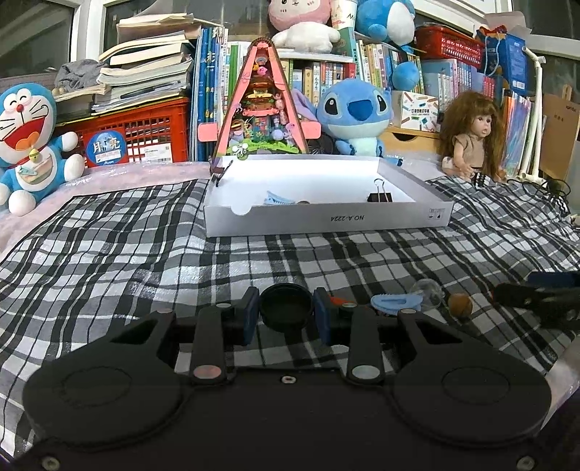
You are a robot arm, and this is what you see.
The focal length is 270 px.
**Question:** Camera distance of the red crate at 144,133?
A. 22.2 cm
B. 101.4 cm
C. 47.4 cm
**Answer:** C

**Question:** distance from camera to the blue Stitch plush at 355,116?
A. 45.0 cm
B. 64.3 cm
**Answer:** A

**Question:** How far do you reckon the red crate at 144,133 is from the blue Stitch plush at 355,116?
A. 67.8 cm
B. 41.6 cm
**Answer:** B

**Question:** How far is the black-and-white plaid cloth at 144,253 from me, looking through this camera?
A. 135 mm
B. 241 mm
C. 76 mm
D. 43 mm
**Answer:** B

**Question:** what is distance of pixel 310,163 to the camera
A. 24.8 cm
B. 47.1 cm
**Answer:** B

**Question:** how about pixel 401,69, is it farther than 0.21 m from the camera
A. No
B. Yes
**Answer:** B

